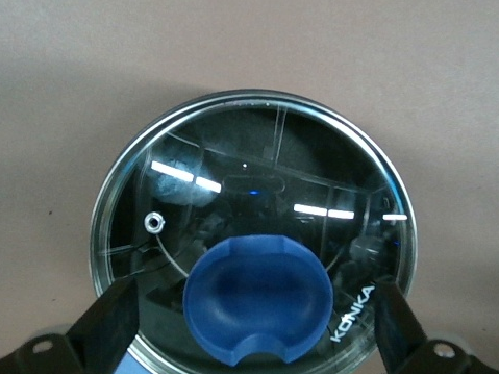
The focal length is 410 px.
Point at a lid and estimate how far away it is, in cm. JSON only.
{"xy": [235, 164], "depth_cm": 23.3}
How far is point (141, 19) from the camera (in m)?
0.27
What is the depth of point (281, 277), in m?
0.17
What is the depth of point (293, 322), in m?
0.17
